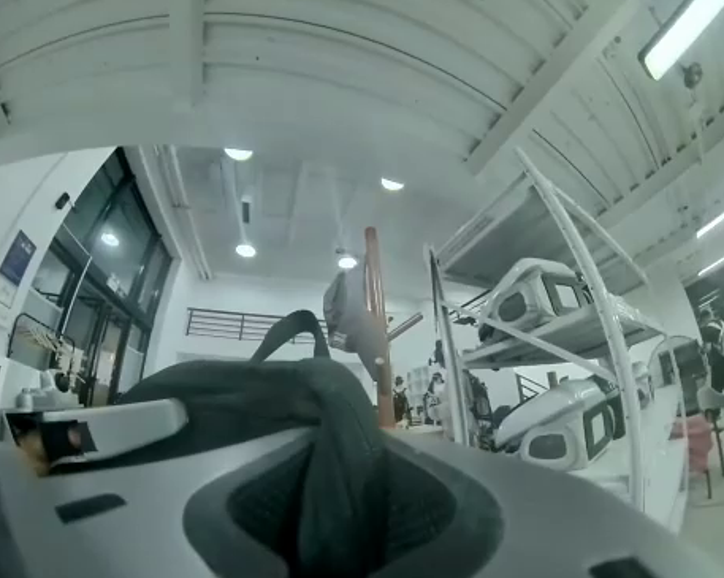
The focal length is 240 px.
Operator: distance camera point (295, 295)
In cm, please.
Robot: 641.9 centimeters
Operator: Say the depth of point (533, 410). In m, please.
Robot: 0.609 meters
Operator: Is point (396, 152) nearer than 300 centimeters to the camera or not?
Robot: yep
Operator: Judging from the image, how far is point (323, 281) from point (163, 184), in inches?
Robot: 177.4 inches
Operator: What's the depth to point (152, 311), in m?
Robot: 4.075 meters
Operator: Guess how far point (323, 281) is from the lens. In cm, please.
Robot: 671.9 centimeters
